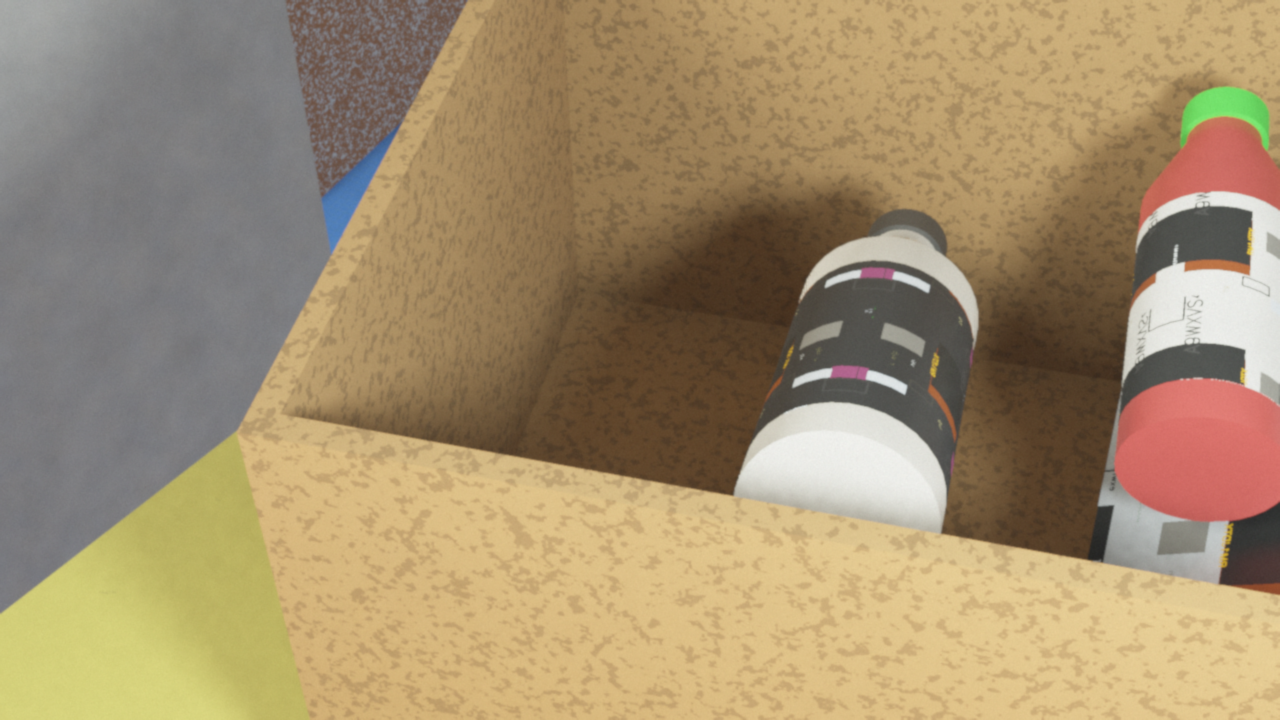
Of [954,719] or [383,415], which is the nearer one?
[954,719]

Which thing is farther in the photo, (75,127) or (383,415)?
(75,127)

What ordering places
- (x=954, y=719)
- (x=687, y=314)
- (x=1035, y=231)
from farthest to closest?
(x=687, y=314)
(x=1035, y=231)
(x=954, y=719)

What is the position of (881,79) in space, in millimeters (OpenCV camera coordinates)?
(95, -111, 733)

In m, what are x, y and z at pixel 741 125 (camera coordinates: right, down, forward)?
(0.042, -0.097, 0.767)

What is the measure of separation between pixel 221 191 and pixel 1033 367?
61.2cm

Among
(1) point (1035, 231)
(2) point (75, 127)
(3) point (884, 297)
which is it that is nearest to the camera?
(3) point (884, 297)

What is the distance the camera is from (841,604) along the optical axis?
0.499 meters

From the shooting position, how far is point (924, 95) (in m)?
0.733

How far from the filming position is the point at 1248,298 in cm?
58.2

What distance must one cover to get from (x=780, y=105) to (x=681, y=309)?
0.132 m

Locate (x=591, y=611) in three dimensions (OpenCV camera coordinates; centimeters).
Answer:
(-1.4, 7.2, 52.9)

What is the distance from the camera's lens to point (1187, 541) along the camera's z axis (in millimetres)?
607

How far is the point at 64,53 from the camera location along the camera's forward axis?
104.5 cm

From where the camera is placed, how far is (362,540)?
53.2cm

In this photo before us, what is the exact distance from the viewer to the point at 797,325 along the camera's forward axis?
2.001 ft

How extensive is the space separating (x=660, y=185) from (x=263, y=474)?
12.62 inches

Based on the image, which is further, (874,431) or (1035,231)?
(1035,231)

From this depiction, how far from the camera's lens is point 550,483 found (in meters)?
0.496

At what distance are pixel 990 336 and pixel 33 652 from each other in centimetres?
42.0

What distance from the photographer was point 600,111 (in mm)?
780

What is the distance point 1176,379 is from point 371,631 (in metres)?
0.257

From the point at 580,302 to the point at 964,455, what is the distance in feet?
0.626
